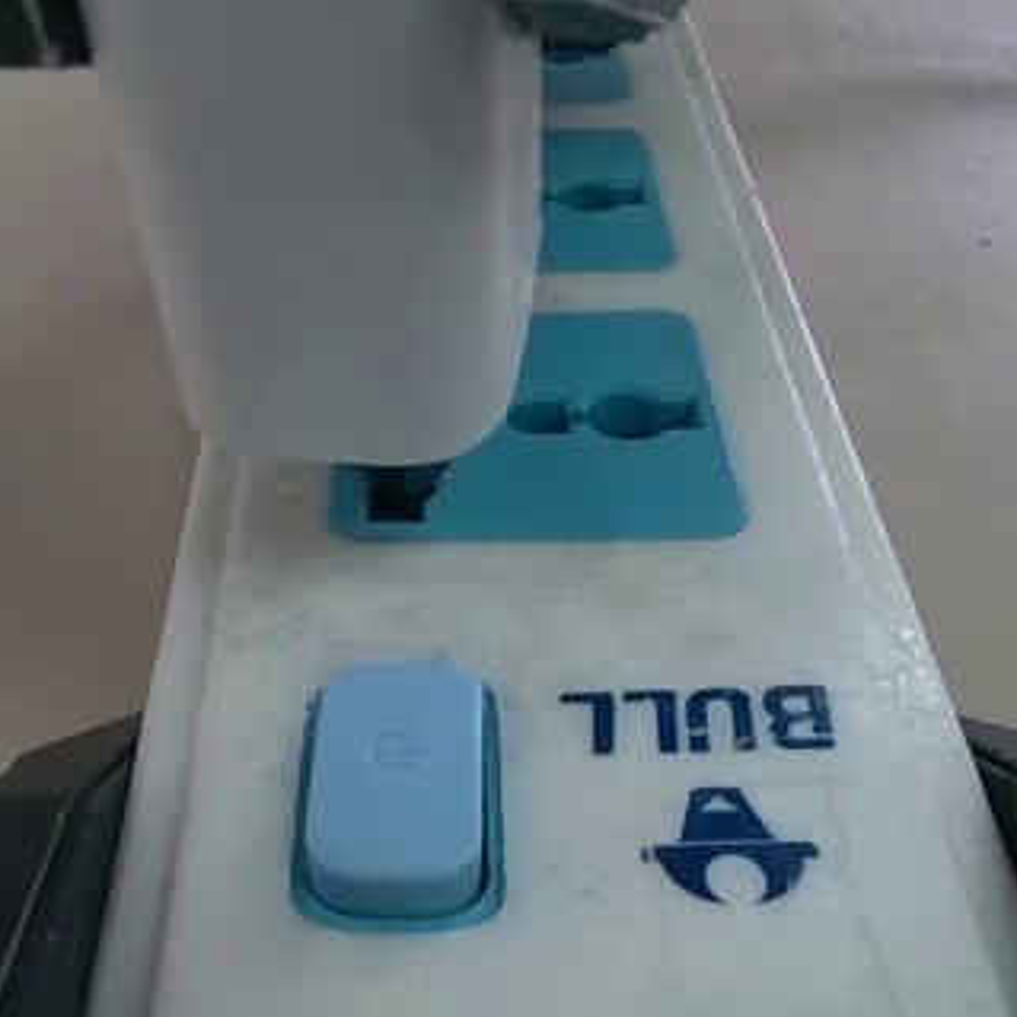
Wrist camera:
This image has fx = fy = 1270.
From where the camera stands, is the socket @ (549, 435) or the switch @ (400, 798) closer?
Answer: the switch
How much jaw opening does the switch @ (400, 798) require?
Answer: 1.2 centimetres
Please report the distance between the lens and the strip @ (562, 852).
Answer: 7.8 centimetres
